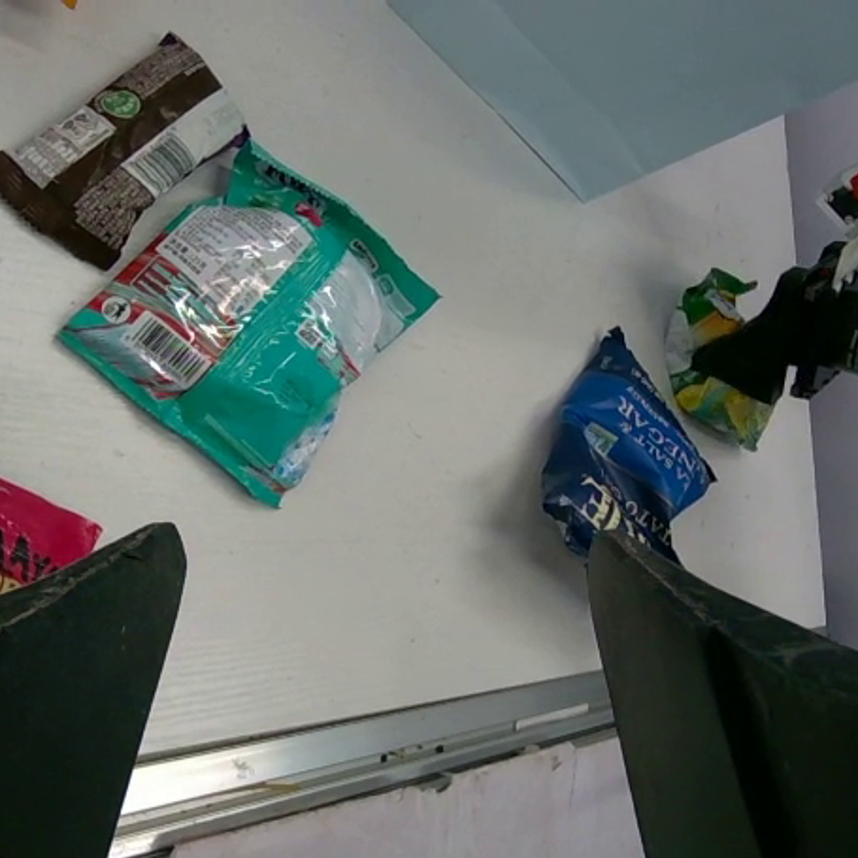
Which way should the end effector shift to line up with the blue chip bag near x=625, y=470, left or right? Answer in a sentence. In this image, the blue chip bag near x=625, y=470 sits on the gripper's right.
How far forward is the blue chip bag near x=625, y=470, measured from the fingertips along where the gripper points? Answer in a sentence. The along-axis distance from the fingertips to the blue chip bag near x=625, y=470 works out to 8.9 inches.
